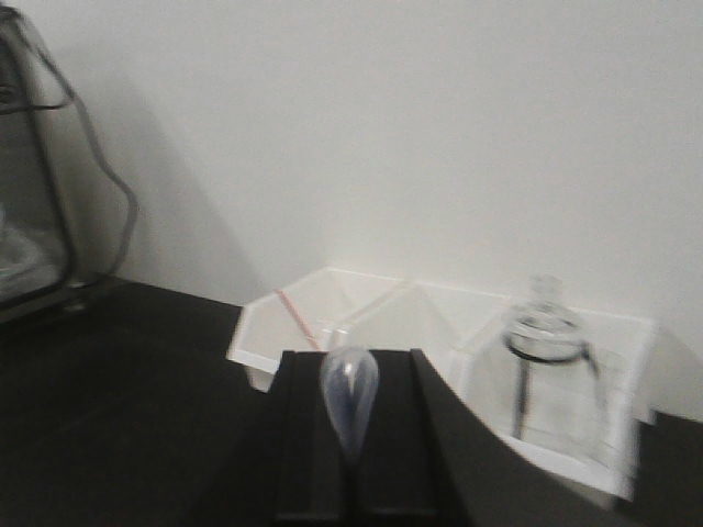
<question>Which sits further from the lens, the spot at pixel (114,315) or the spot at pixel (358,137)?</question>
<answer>the spot at pixel (114,315)</answer>
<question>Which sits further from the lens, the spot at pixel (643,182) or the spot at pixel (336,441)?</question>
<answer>the spot at pixel (643,182)</answer>
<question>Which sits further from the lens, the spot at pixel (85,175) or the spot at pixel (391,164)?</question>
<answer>the spot at pixel (85,175)</answer>
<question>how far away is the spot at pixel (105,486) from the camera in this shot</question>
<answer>roughly 59.0 cm</answer>
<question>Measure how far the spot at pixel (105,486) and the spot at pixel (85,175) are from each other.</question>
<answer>roughly 83.4 cm</answer>
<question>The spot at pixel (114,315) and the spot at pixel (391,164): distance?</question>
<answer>roughly 65.8 cm</answer>
